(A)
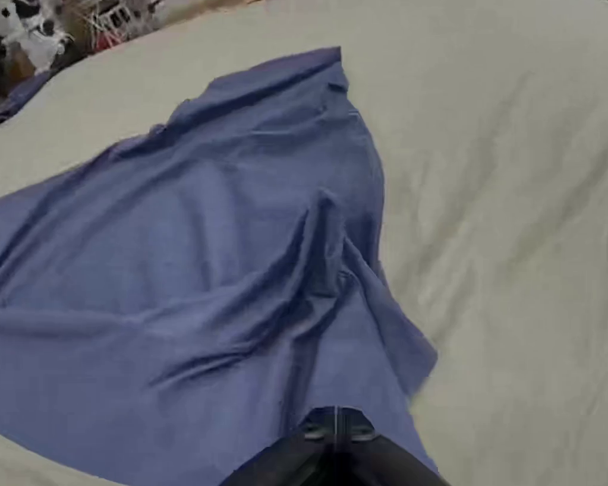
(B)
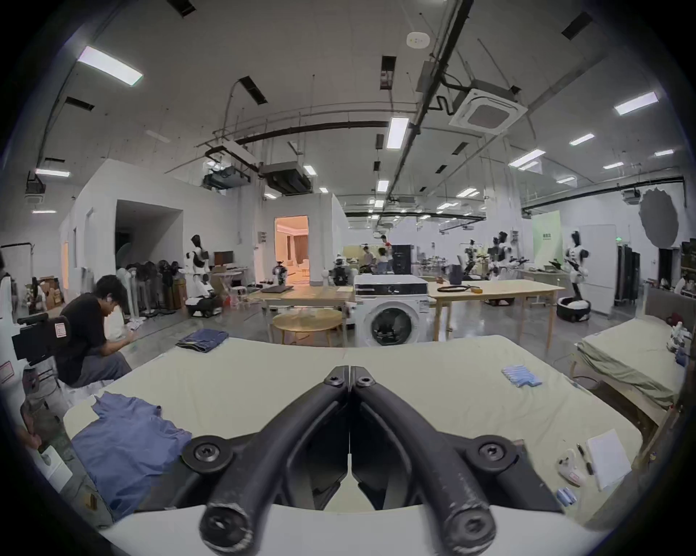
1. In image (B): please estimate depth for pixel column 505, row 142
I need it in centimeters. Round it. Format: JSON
{"result_cm": 472}
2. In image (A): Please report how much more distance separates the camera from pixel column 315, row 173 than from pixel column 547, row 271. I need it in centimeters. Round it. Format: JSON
{"result_cm": 9}
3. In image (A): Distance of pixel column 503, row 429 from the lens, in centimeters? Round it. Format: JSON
{"result_cm": 14}
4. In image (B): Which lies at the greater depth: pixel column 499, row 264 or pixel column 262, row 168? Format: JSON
{"result": "pixel column 262, row 168"}
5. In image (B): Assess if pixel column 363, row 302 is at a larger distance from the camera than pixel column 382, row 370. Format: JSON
{"result": true}
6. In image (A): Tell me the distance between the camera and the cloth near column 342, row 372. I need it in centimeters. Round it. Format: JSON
{"result_cm": 19}
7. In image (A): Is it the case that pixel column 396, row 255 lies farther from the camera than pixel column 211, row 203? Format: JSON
{"result": false}
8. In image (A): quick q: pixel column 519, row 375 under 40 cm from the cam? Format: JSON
{"result": true}
